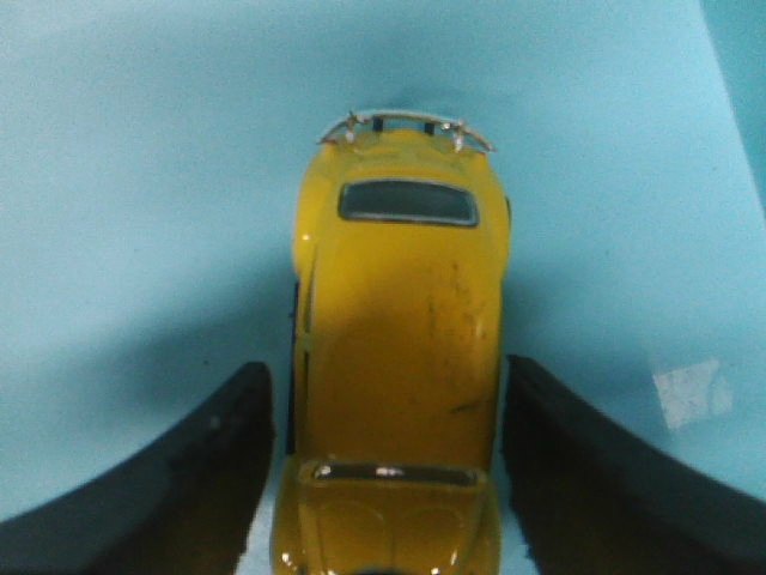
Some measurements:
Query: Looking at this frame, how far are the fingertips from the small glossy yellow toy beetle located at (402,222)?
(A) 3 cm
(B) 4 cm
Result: B
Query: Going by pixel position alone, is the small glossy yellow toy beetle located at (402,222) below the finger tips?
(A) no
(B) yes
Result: A
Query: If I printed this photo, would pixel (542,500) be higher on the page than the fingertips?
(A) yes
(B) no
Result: B
